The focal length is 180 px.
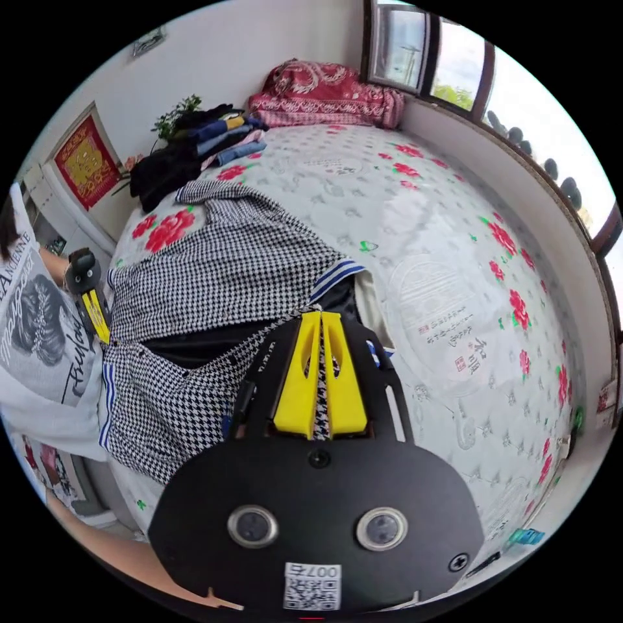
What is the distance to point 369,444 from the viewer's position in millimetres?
48

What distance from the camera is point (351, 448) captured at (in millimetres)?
48

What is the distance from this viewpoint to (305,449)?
0.158 feet

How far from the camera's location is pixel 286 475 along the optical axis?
4.1 centimetres

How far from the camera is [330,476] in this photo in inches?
1.62

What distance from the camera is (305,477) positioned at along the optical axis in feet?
0.133
